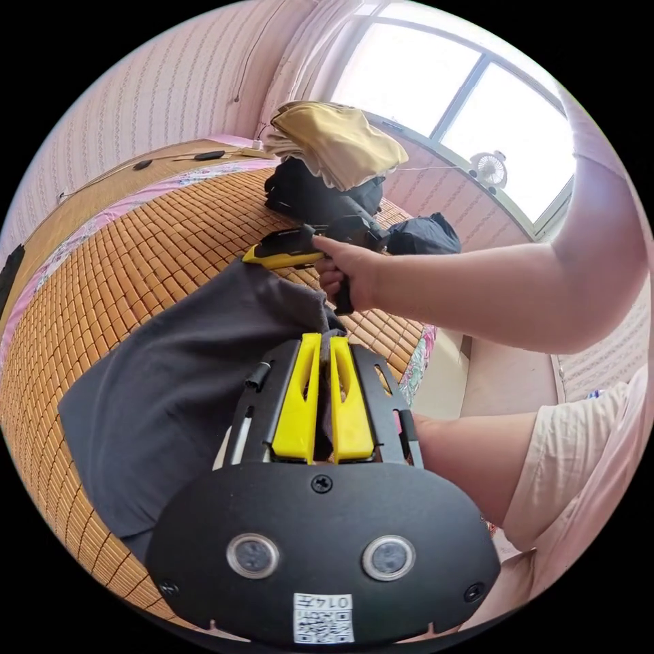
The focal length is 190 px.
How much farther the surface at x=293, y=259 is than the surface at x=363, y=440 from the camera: 199 mm.
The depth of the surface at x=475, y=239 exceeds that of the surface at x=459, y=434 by 855 mm.
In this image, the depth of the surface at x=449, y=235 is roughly 558 mm.
